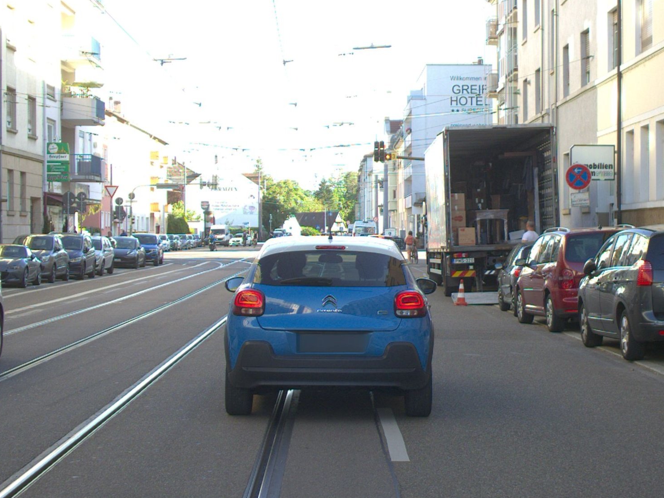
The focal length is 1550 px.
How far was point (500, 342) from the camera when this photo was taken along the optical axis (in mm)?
21460

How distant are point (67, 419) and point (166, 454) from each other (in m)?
2.28

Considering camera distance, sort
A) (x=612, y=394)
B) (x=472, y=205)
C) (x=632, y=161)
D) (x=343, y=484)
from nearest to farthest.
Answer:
(x=343, y=484) < (x=612, y=394) < (x=472, y=205) < (x=632, y=161)

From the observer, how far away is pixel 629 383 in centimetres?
1561

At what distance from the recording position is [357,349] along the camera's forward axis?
1177 centimetres

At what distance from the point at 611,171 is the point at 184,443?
2943 cm

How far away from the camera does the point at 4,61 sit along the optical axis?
5852cm

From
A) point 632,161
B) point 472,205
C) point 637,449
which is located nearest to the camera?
point 637,449

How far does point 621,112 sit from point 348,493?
33.0m

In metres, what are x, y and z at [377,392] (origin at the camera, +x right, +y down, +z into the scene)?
(0.37, 1.15, 12.40)

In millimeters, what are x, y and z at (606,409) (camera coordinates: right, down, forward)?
(2377, 1383, 13359)

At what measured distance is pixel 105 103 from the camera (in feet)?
239

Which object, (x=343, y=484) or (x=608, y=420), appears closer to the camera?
(x=343, y=484)

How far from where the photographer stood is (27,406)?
44.1 feet

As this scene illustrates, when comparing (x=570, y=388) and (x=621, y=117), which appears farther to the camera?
(x=621, y=117)

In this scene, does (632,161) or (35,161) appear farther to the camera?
(35,161)

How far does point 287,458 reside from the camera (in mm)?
10554

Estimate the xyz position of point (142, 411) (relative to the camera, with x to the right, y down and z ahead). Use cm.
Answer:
(-159, 135, 1303)

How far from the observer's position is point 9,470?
9808 mm

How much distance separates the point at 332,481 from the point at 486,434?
8.05 feet

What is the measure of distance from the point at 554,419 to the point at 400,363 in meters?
1.58

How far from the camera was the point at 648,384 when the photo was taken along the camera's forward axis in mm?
15581

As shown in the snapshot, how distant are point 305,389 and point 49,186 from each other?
55690 mm
